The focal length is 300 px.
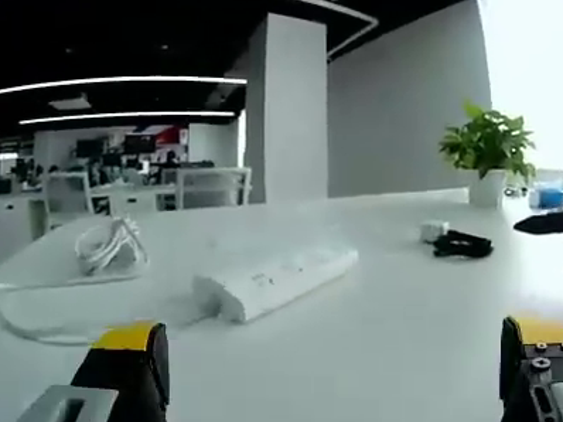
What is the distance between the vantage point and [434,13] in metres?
2.223

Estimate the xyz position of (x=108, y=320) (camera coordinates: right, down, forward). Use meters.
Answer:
(-0.180, 0.113, 0.254)

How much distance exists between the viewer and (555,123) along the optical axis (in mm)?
1446

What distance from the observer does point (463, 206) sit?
0.884m

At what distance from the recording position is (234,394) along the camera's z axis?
6.70 inches

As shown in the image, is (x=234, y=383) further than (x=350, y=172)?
No

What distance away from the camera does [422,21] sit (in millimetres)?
2395

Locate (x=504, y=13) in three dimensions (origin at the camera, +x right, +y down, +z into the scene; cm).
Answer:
(184.9, -168.7, 159.5)

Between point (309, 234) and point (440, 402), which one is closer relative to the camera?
point (440, 402)

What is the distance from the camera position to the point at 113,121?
4871mm

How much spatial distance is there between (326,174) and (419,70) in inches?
67.30

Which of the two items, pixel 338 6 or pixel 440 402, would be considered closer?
pixel 440 402

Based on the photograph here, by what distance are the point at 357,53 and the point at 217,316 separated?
3.901 metres

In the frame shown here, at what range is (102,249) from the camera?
15.48 inches

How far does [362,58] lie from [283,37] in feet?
3.400

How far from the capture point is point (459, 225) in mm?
603

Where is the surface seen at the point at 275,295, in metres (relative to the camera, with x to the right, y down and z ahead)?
(-0.008, 0.086, 0.300)

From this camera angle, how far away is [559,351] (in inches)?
2.11

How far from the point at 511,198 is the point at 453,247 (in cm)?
86.0

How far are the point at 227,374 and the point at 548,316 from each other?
0.286m

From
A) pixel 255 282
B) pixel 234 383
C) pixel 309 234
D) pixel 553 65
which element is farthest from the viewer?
pixel 553 65

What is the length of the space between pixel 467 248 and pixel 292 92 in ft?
10.697

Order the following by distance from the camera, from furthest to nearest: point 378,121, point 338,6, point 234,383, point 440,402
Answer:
point 378,121, point 338,6, point 234,383, point 440,402
